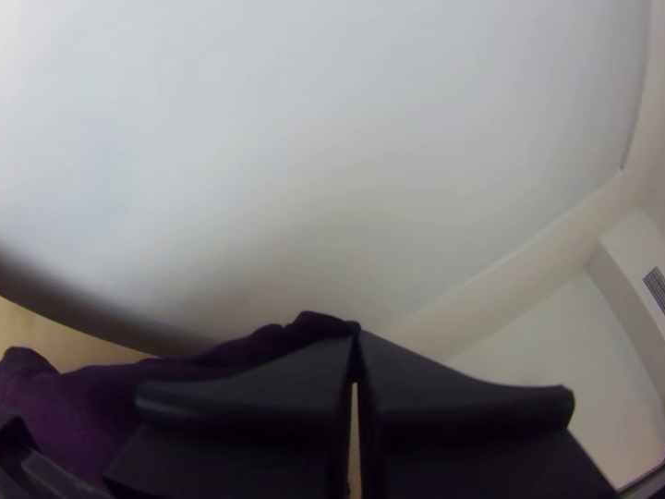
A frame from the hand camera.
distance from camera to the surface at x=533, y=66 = 0.374 m
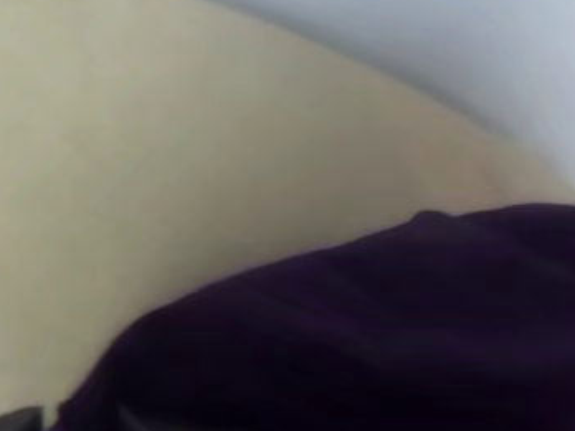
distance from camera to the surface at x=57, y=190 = 0.160 m
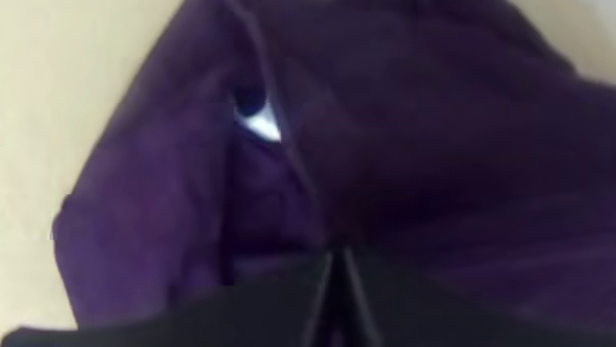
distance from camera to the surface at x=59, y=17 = 0.238 m
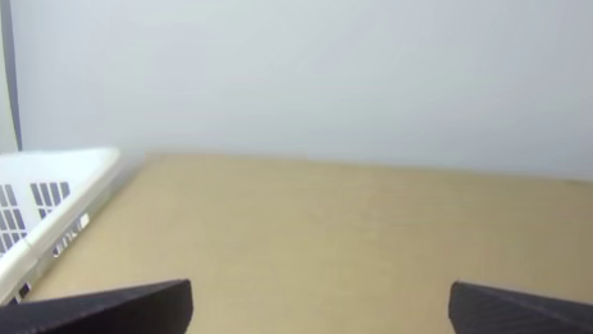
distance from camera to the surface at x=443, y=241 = 0.408 m
